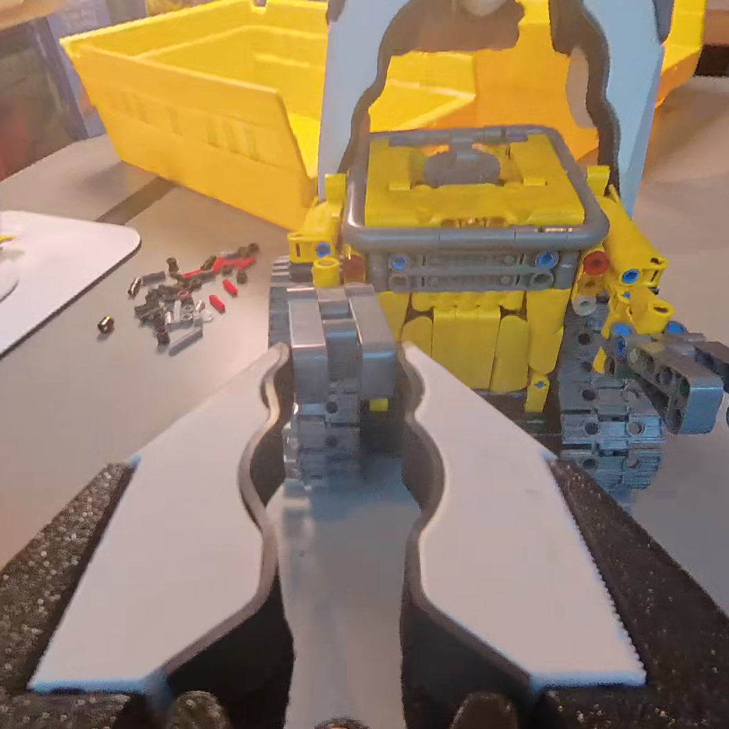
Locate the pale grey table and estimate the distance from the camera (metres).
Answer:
(49,427), 0.286 metres

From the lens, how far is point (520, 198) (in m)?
0.200

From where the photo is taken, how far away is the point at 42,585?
0.070 m

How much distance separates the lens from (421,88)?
0.520 m

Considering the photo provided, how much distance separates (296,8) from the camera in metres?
0.577

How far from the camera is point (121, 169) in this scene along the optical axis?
1.804 ft

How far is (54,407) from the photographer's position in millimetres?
298

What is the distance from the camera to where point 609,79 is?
8.53 inches

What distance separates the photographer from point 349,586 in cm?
21.2
